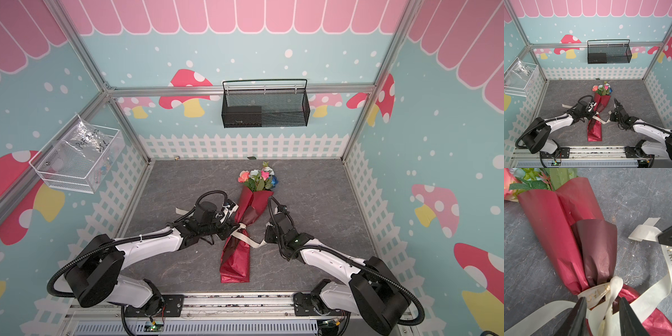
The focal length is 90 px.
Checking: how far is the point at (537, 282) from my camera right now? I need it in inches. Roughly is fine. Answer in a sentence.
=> I'd say 7 in.
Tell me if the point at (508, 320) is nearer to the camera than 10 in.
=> yes
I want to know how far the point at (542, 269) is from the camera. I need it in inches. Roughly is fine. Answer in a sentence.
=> It's 8 in away.
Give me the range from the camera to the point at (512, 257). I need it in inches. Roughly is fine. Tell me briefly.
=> Roughly 8 in from the viewpoint.
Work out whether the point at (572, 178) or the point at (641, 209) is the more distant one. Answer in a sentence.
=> That's the point at (641, 209).
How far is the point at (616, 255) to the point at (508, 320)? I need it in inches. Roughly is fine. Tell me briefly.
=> roughly 8 in
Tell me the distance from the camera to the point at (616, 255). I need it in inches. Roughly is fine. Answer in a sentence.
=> Its depth is about 6 in.
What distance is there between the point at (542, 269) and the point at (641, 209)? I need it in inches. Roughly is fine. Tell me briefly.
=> Somewhere around 12 in.
